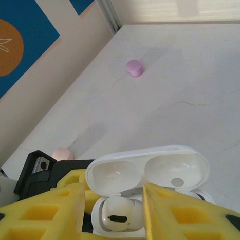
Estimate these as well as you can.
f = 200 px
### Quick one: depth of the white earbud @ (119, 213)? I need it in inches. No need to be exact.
Somewhere near 4 in.

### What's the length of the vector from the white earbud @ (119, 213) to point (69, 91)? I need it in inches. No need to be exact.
Just about 26 in.

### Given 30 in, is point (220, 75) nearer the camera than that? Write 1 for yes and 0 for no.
1

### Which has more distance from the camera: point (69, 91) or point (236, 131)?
The more distant is point (69, 91).

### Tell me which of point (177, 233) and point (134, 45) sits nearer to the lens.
Point (177, 233) is nearer the lens.

